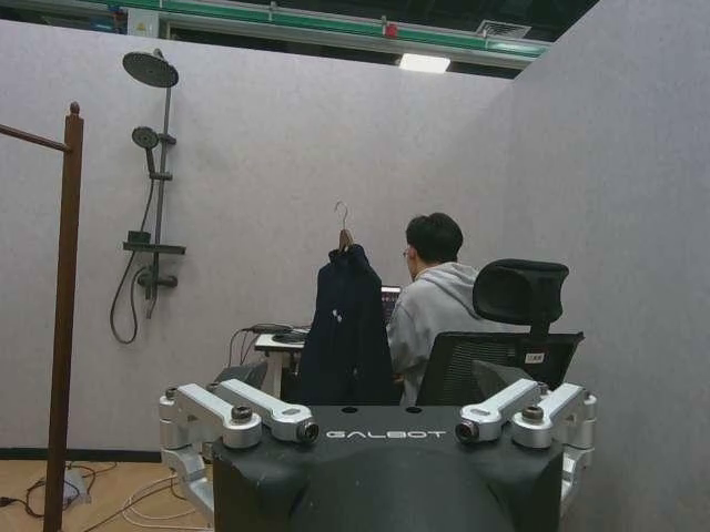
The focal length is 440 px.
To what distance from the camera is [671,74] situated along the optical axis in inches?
53.36

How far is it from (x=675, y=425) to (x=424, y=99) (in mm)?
1862

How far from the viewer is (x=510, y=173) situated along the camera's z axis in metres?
2.37

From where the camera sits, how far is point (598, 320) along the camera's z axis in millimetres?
1597

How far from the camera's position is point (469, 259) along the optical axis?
2.39 meters

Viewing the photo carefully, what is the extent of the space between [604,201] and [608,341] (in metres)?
0.52

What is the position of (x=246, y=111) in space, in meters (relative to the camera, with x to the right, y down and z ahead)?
(-0.551, -0.832, 2.284)

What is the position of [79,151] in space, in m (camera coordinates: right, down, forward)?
(-0.888, -0.385, 1.407)

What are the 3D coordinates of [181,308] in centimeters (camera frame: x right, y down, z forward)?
(-88.7, 20.7, 226.4)

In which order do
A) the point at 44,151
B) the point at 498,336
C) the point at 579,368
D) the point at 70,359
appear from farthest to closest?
1. the point at 44,151
2. the point at 579,368
3. the point at 70,359
4. the point at 498,336

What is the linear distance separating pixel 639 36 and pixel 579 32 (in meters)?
0.40

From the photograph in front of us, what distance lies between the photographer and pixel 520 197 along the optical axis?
224.0 cm

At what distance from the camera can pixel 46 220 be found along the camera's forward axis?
7.188 feet

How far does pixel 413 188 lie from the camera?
2.38 m

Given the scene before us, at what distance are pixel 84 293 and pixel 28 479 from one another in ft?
2.92

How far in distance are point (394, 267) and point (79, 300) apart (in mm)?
1645

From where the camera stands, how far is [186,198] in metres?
2.26

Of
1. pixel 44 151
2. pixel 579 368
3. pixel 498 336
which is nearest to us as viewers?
pixel 498 336

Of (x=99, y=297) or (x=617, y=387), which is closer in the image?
(x=617, y=387)

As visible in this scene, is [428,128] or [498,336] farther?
[428,128]

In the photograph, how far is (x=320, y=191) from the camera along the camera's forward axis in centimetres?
232.8

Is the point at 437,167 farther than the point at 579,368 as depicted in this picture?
Yes

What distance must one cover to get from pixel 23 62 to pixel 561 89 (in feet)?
8.57
